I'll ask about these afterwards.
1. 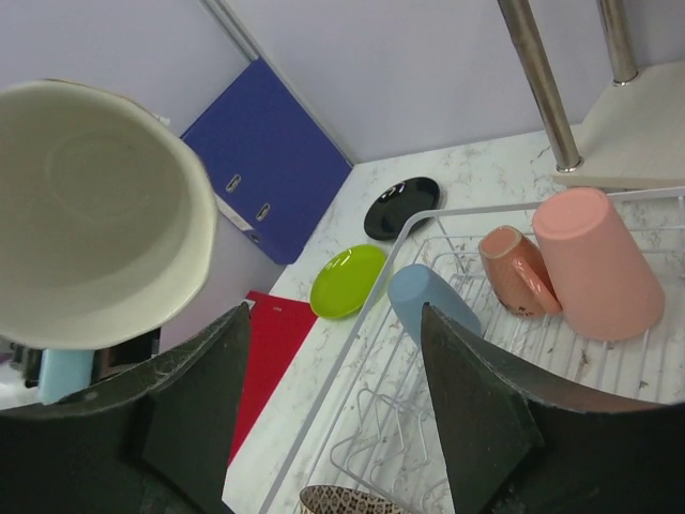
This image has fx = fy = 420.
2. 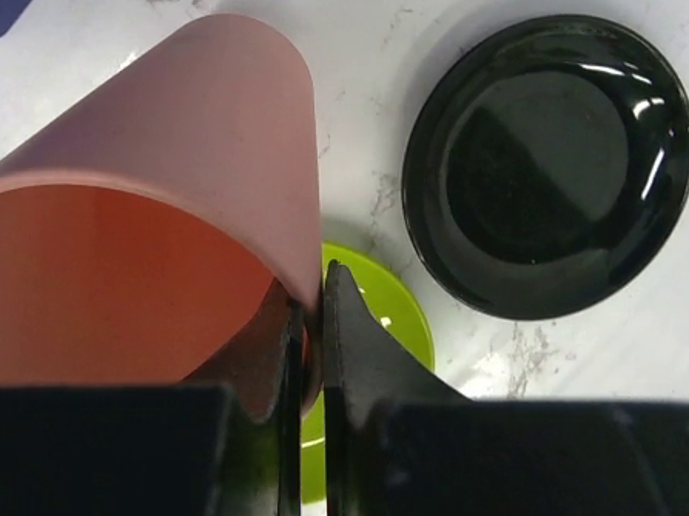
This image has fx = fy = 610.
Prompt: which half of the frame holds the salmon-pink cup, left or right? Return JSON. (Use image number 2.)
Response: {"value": "left"}

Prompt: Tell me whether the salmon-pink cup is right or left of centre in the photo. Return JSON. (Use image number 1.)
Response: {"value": "right"}

